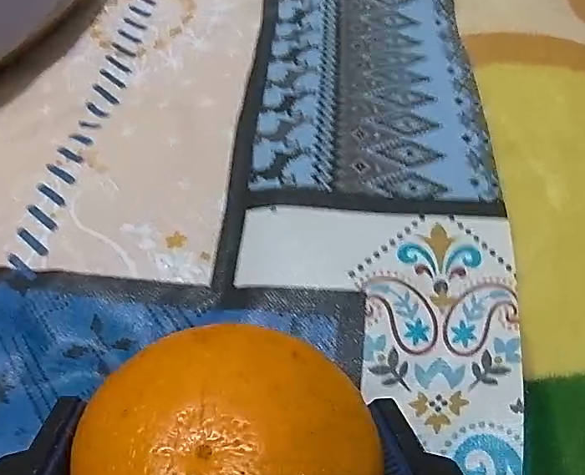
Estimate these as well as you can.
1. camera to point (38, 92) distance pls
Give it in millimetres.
Looks like 204 millimetres.
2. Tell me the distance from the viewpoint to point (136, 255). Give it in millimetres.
The depth is 153 millimetres.
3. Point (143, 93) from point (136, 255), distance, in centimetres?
Estimated: 7.9 centimetres.
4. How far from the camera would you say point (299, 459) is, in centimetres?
8.4 centimetres, roughly.
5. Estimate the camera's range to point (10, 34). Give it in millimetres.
It's about 230 millimetres away.
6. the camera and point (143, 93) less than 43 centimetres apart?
Yes
